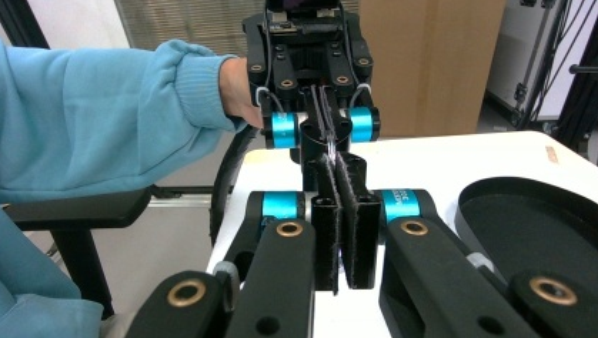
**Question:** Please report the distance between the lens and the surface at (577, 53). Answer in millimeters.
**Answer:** 1407mm.

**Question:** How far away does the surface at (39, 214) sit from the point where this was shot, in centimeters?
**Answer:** 49.5cm.

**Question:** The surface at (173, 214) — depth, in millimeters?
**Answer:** 1538mm.

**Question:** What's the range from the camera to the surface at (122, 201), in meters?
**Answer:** 0.509m.

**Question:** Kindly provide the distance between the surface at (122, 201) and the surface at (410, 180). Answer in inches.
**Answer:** 18.4in.

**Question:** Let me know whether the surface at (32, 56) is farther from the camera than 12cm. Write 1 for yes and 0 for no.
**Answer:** 1

